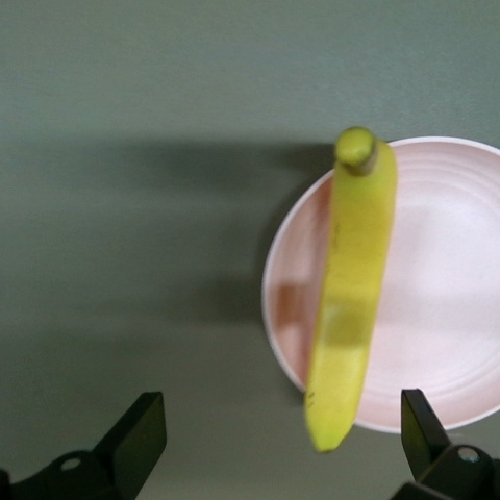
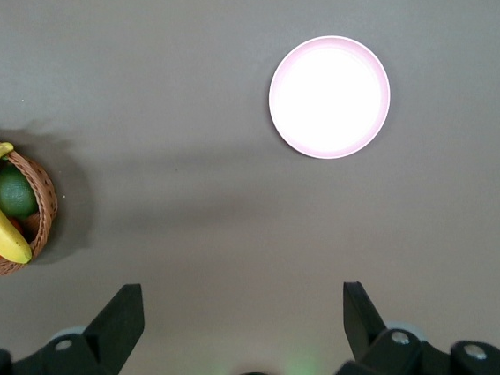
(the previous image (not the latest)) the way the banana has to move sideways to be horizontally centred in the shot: left.
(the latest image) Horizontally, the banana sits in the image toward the left.
